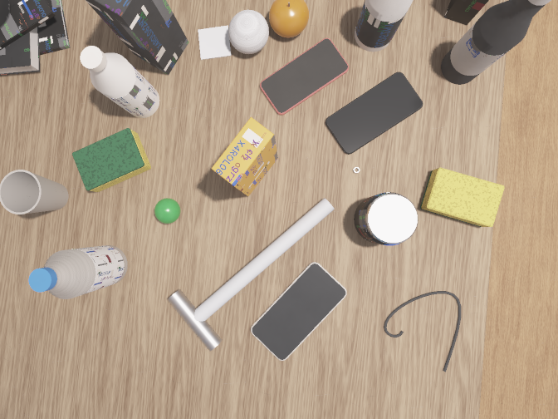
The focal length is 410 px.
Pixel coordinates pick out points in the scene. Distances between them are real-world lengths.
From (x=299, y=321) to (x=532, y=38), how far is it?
1.30m

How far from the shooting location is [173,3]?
2.309 feet

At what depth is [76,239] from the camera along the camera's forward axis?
2.269 ft

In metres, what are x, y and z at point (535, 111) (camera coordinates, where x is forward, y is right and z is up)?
(1.373, 0.832, 0.316)

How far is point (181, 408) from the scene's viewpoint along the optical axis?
0.68 meters

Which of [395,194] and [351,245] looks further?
[351,245]

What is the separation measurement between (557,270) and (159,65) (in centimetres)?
135.7

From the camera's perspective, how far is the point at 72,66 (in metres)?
0.70

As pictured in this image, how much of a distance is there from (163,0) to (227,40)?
0.498 feet

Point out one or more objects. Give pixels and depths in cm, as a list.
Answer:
- ball (248, 32): 63.4 cm
- sponge (462, 197): 64.4 cm
- phone (374, 113): 68.0 cm

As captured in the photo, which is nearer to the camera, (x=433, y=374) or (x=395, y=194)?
(x=395, y=194)

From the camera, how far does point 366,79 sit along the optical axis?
0.69 meters

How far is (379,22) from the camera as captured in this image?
59.5 centimetres

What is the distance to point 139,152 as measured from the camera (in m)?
0.66

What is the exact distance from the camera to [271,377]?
0.68 m

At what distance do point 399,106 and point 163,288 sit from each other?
1.634 ft

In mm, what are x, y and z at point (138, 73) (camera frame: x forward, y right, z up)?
(603, -213, 205)
